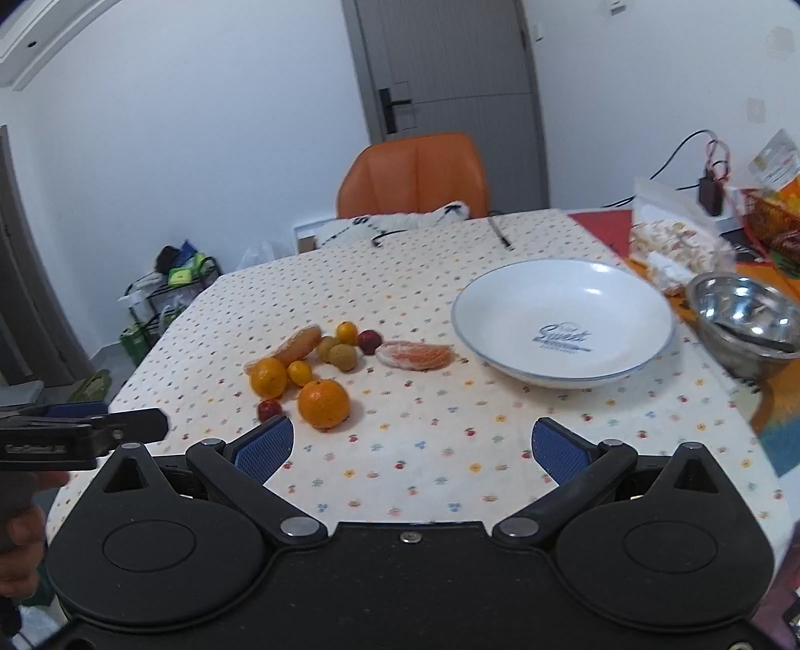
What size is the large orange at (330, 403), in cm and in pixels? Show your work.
Physical size ≈ 4.1 cm
Endpoints: (298, 407), (349, 402)
Apparent size = √((349 - 298)² + (407 - 402)²) = 51 px
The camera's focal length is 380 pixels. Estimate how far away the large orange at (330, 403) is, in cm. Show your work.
Depth = focal length × physical size / apparent size = 380 × 4.1 / 51 = 30.5 cm
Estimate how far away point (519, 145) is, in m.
1.694
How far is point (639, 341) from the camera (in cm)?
28.3
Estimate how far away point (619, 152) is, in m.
1.054
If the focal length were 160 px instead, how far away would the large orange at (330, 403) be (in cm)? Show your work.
Depth = focal length × physical size / apparent size = 160 × 4.1 / 51 = 12.9 cm
